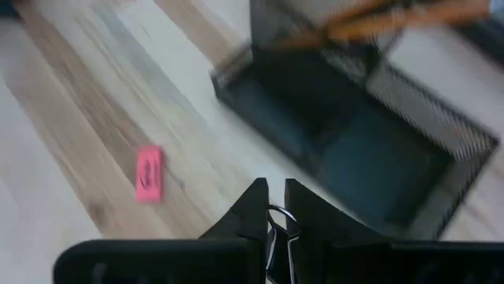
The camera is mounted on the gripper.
width check, the small pink eraser vs 0.053m: is it wider
Answer in JSON.

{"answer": false}

How far does the camera sit from the small pink eraser (m)? Answer in JSON.

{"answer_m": 0.229}

I need the length of the small pink eraser. (in m) Answer in JSON.

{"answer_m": 0.052}

